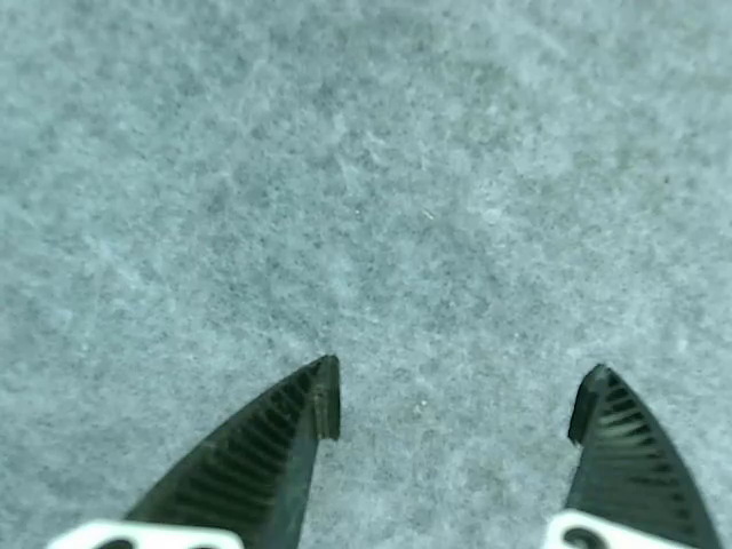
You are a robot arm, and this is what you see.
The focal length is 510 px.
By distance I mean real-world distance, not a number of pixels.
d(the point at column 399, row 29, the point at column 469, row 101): 2.5 cm.
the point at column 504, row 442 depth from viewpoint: 13.7 cm.
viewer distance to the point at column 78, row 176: 12.6 cm.
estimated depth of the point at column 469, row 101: 13.1 cm.
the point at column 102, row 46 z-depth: 12.5 cm.
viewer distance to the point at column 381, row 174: 13.1 cm.
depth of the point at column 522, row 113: 13.2 cm.
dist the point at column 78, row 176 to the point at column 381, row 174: 7.4 cm.
